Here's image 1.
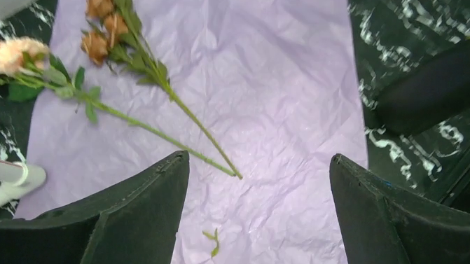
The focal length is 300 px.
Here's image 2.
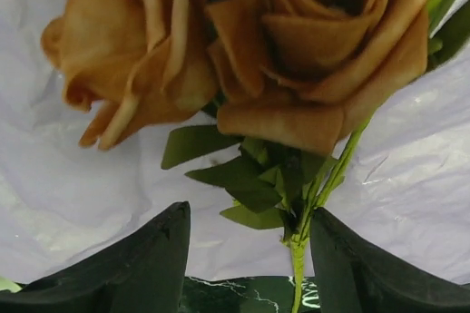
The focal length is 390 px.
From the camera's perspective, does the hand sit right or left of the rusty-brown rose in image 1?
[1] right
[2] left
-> [1]
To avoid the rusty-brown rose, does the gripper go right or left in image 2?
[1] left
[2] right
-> [1]
